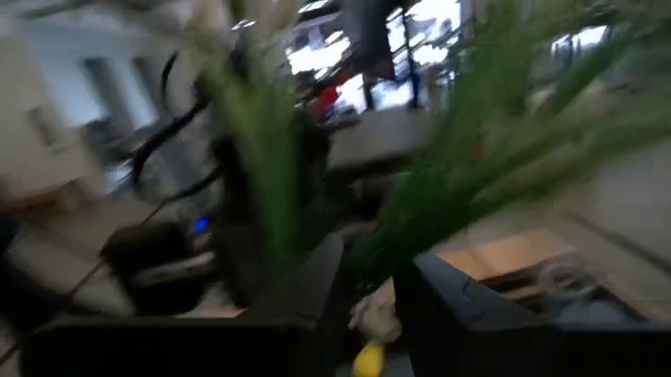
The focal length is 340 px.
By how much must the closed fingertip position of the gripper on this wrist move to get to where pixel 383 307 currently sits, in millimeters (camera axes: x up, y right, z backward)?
(-165, 59, -420)

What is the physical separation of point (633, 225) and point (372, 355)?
6.748ft

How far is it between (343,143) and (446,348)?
941 millimetres

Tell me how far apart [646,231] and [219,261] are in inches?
89.83

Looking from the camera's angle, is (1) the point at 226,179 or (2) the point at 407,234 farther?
(1) the point at 226,179

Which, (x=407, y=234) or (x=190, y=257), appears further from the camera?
(x=190, y=257)

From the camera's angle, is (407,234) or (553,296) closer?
(407,234)

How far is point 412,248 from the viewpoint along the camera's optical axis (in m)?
0.088

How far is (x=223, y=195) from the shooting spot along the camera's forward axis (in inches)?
8.55

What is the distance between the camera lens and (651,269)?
4.941 feet

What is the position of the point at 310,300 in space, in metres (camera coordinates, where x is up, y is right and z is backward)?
(-0.021, -0.005, -0.065)

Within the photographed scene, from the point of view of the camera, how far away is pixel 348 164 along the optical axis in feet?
2.666

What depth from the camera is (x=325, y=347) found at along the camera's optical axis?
71 mm

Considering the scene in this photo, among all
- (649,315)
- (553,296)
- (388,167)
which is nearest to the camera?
(649,315)

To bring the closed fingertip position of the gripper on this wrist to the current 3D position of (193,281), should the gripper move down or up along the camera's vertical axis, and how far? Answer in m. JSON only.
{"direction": "down", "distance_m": 0.038}

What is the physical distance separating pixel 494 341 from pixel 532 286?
546 mm

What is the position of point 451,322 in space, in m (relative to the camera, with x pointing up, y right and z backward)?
(-0.025, 0.022, -0.065)

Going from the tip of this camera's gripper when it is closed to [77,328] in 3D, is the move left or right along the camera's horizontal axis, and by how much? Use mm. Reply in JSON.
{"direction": "left", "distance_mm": 37}

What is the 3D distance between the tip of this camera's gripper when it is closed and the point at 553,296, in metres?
0.499

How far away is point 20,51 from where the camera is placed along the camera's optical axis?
375.7cm

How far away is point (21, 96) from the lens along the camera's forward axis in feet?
12.536

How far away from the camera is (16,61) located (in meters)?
3.754

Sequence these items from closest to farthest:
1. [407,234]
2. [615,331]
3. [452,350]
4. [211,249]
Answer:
[615,331]
[452,350]
[407,234]
[211,249]

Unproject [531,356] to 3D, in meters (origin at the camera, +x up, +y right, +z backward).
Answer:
(-0.021, 0.024, -0.043)

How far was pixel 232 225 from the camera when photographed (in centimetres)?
21.0

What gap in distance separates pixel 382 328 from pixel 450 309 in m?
0.467

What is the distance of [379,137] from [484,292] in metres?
0.921
